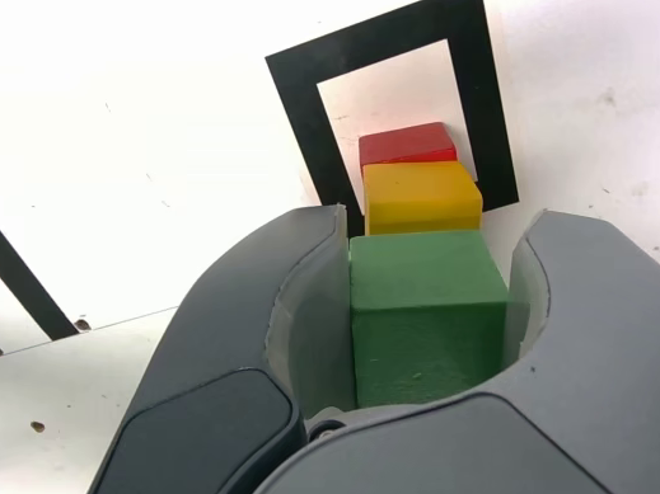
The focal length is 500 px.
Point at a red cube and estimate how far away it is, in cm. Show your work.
Pixel: (407, 145)
Edge pixels: (359, 151), (453, 140)
Apparent size = √((453 − 359)² + (151 − 140)²) = 95 px
Actual size ≈ 4.1 cm
Depth = focal length × actual size / apparent size = 500 × 4.1 / 95 = 21.6 cm
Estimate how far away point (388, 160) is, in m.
0.207
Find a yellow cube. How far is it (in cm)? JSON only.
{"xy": [420, 197], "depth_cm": 17.2}
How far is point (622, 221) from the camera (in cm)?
26.1
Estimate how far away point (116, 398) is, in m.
0.327
